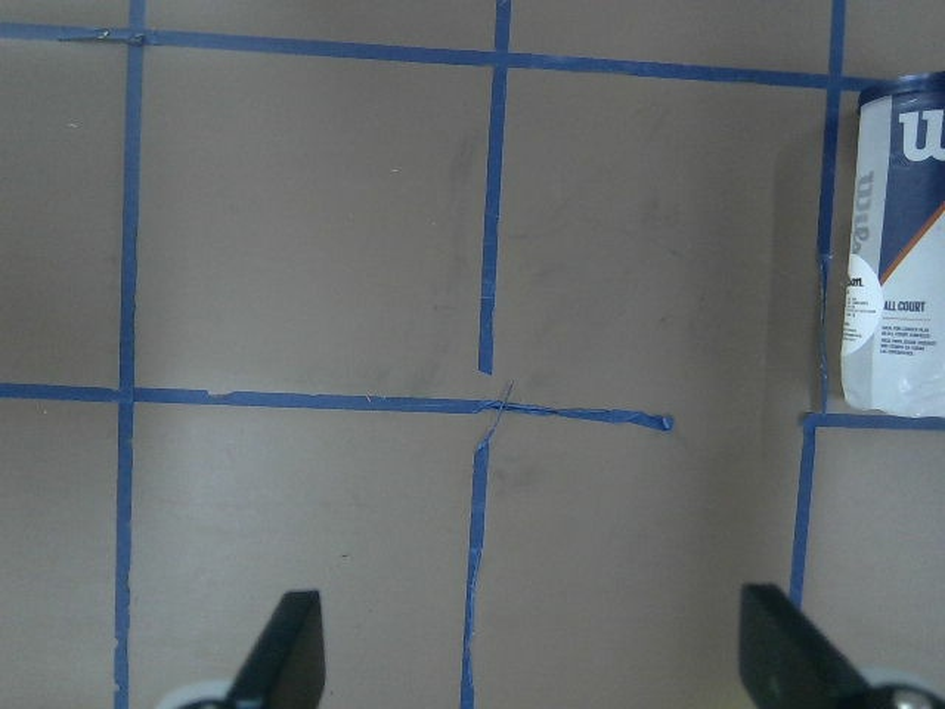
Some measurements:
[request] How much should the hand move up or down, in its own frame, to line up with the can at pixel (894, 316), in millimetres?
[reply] 51 mm up
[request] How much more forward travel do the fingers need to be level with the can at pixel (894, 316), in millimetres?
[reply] 284 mm
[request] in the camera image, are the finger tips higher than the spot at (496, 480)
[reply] no
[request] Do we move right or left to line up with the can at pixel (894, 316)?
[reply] right
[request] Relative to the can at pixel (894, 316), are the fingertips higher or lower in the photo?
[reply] lower
